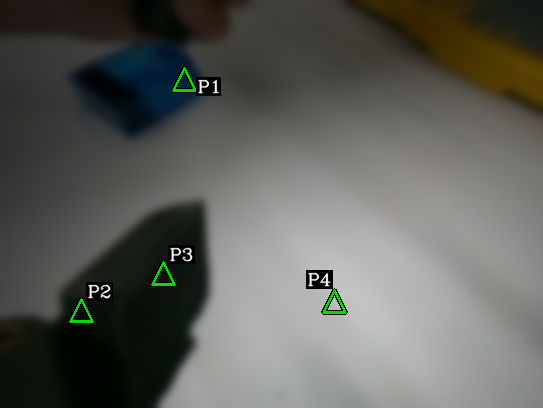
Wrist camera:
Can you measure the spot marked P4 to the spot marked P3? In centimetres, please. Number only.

11.2

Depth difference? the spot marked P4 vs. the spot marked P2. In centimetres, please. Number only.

11.1

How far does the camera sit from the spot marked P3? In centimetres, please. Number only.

8.0

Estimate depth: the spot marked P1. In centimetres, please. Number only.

26.7

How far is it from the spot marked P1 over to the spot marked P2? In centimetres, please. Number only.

21.9

